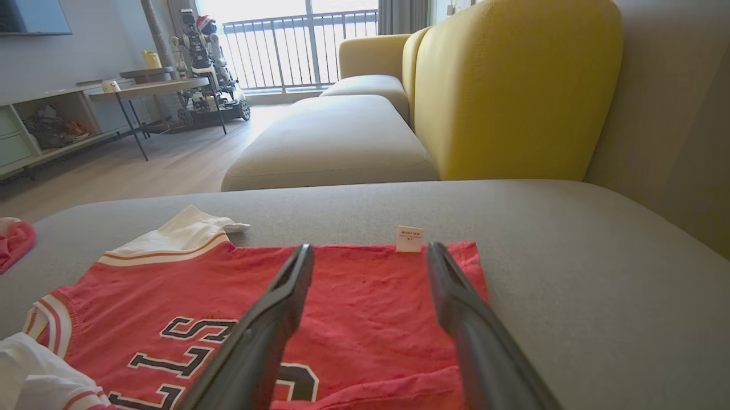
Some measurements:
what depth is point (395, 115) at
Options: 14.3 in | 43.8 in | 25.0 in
43.8 in

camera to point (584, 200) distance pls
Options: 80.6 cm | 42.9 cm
42.9 cm

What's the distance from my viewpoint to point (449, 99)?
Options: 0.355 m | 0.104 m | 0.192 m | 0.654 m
0.654 m

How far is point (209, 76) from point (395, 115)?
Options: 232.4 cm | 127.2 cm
232.4 cm

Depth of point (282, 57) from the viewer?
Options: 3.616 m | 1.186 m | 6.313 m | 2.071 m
3.616 m

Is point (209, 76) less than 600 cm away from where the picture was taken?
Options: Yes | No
Yes

